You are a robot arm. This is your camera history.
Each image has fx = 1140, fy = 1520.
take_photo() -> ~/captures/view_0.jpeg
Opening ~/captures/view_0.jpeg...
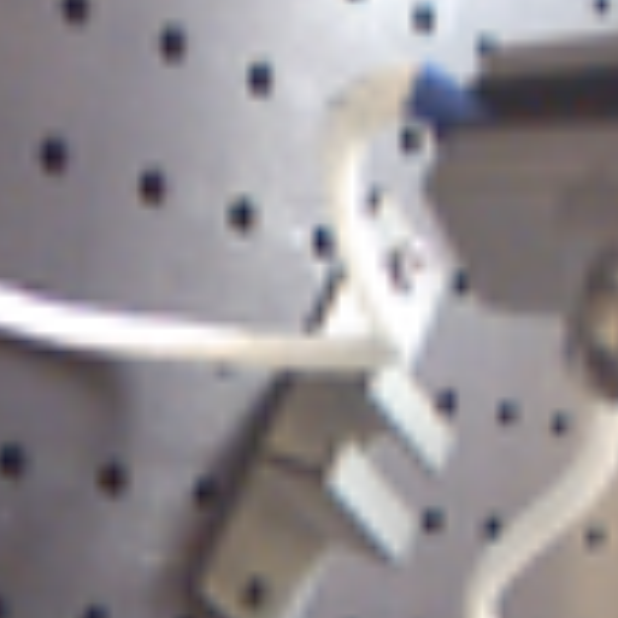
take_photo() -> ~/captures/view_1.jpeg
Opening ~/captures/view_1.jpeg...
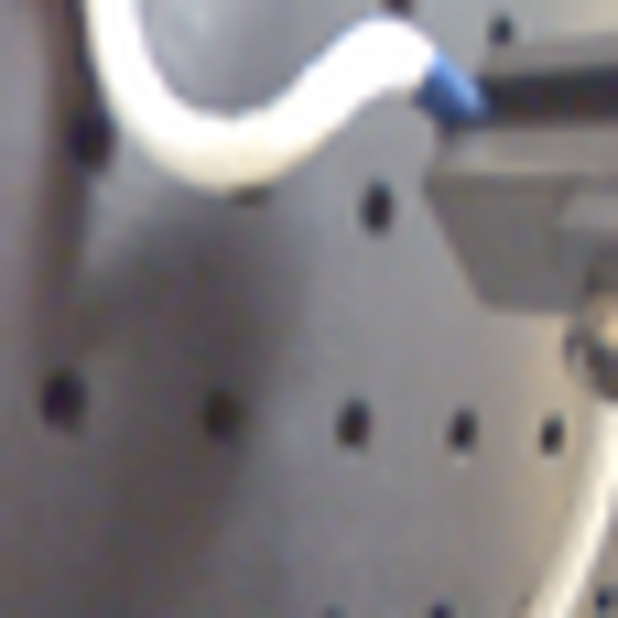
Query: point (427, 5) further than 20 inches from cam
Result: No.
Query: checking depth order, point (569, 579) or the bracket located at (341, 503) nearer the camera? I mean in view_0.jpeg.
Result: Closer: the bracket located at (341, 503)
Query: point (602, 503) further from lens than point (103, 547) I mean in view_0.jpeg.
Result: Yes.
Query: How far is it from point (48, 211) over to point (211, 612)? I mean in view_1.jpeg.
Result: Straight line: 2.0 inches.
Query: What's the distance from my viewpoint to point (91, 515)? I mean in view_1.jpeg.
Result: 5.7 inches from the camera.
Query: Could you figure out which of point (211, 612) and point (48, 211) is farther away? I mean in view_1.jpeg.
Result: point (211, 612)
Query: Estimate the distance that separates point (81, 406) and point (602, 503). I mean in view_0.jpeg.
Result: They're about 7.3 inches apart.
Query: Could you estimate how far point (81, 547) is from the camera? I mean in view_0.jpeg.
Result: Somewhere near 9.6 inches.
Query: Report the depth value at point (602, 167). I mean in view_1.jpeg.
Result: Point (602, 167) sits about 4.5 inches away.
